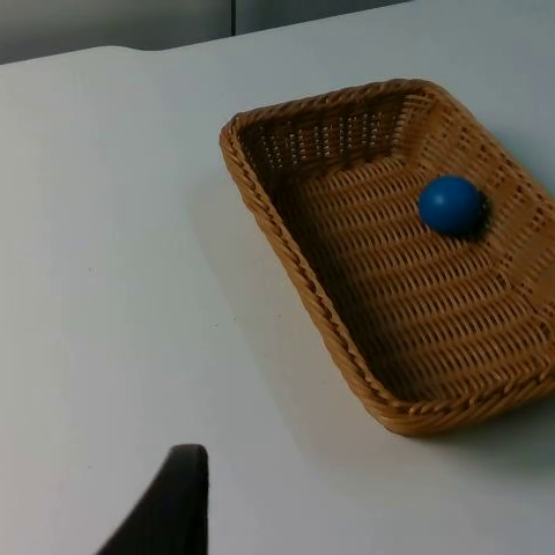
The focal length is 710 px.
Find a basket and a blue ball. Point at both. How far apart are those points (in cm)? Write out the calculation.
Basket: pixel (448, 332), depth ≈ 48.7 cm
Blue ball: pixel (450, 202), depth ≈ 52.3 cm
Gap in the image plane ≈ 9.4 cm
Depth gap = 52.3 − 48.7 = 3.6 cm
Total distance = √(gap in the image plane² + depth gap²) = √(9.4² + 3.6²) = 10.1 cm
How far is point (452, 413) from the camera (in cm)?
38.9
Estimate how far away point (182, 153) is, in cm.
63.1
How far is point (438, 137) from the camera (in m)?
0.578
